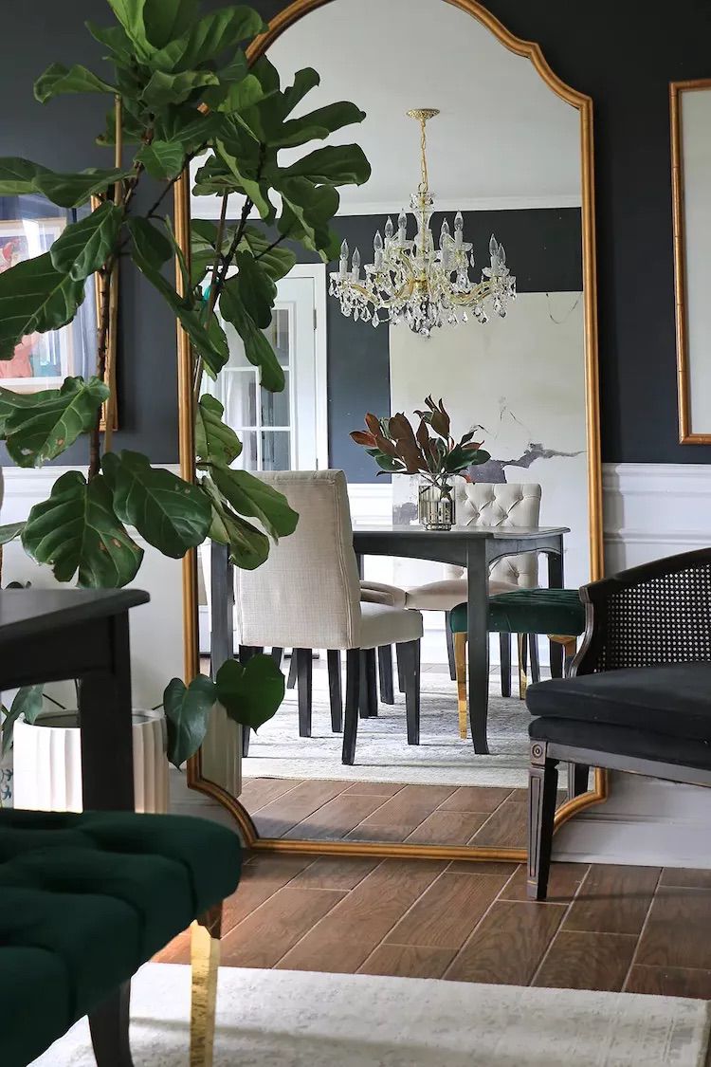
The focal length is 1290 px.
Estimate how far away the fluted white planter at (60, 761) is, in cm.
283.6
